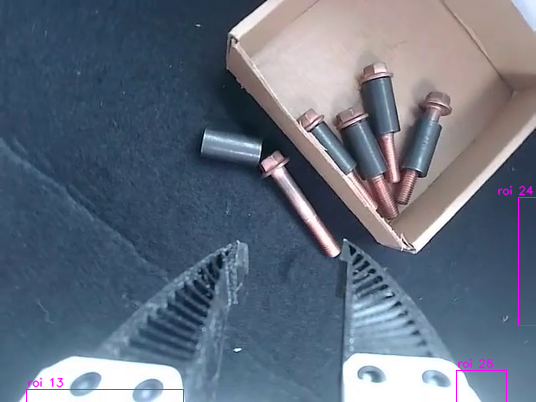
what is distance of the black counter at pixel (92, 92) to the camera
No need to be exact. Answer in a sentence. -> It's roughly 221 mm from the lens.
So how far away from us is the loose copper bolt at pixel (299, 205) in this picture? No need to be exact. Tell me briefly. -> Roughly 233 mm.
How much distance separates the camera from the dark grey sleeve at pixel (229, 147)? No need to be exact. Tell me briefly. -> Maybe 220 mm.
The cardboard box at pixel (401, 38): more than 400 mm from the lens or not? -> No
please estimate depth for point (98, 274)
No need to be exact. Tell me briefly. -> Approximately 218 mm.
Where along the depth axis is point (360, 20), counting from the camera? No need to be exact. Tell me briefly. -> Roughly 248 mm.
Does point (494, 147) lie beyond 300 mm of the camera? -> No
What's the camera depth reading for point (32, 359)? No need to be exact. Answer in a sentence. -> The camera is 210 mm from point (32, 359).
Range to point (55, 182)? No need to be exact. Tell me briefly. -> Estimated at 216 mm.
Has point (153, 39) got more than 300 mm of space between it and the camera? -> No
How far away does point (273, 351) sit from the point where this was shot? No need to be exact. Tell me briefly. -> Approximately 235 mm.
